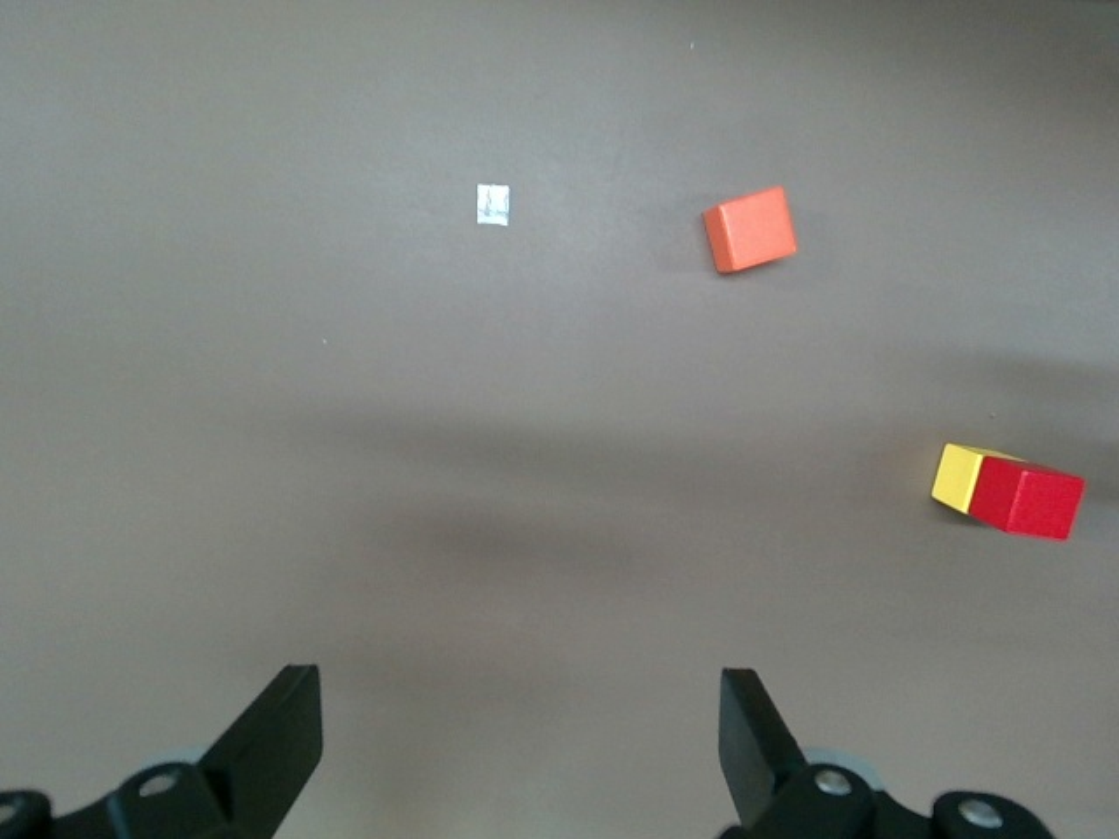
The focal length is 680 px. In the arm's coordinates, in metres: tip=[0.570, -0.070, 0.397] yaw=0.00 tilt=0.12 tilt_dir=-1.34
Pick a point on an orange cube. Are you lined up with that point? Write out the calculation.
Orange cube: at (752, 229)
Going straight down, the gripper lands at: (538, 401)
Error right in the image: about 0.161 m
Error up in the image: about 0.131 m
Image right, in the arm's axes = (cos(yaw), sin(yaw)) = (cos(0.00), sin(0.00)) = (1.000, 0.000)
Image up, in the arm's axes = (-sin(yaw), cos(yaw)) = (0.000, 1.000)
Move = error right * image right + error up * image up = 0.161 * (1.000, 0.000) + 0.131 * (0.000, 1.000) = (0.161, 0.131) m
Target = tip + move = (0.570, -0.070) + (0.161, 0.131) = (0.731, 0.061) m
Distance to move = sqrt(0.161^2 + 0.131^2) = 0.208 m
Lined up (within 0.02 m)? 0.208 >= 0.02, so no
